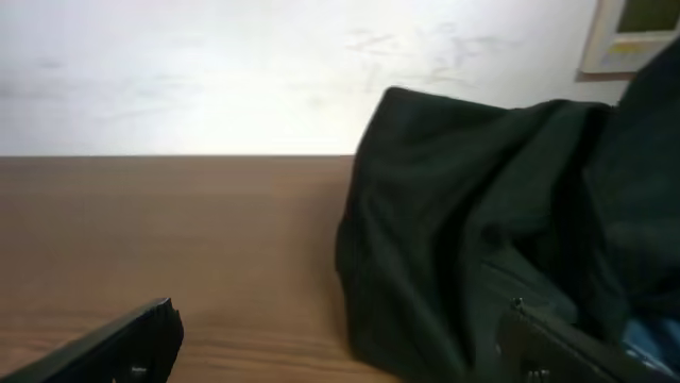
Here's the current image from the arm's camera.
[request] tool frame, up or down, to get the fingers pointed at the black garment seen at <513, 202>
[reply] down
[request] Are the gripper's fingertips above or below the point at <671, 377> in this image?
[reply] above
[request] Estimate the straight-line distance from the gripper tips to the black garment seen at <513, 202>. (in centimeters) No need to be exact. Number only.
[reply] 18
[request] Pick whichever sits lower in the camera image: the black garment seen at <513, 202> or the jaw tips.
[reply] the jaw tips
